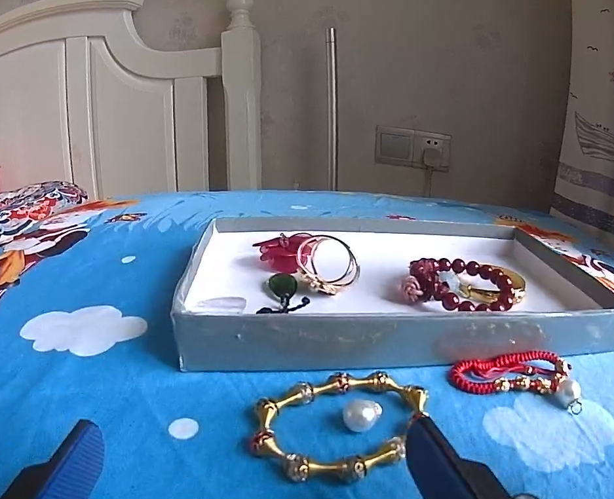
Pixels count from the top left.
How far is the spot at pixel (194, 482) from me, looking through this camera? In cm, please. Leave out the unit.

12.5

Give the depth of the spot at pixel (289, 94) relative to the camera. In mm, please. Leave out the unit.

905

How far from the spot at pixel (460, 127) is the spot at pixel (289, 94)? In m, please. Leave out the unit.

0.402

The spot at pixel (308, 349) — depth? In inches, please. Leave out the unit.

7.4

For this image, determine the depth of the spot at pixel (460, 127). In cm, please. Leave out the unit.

88.0

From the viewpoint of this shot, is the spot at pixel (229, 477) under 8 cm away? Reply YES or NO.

NO

